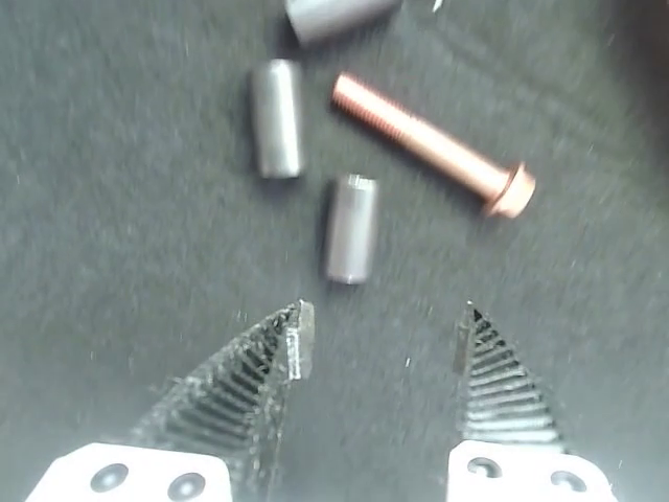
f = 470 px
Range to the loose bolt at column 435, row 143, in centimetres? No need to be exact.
The loose bolt at column 435, row 143 appears at a camera distance of 16 centimetres.
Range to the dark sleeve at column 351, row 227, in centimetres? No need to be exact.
The dark sleeve at column 351, row 227 appears at a camera distance of 18 centimetres.
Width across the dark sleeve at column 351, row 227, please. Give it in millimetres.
From the image, the width of the dark sleeve at column 351, row 227 is estimated at 19 millimetres.
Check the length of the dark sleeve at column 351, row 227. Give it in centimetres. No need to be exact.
The span of the dark sleeve at column 351, row 227 along its longest direction is 4 centimetres.
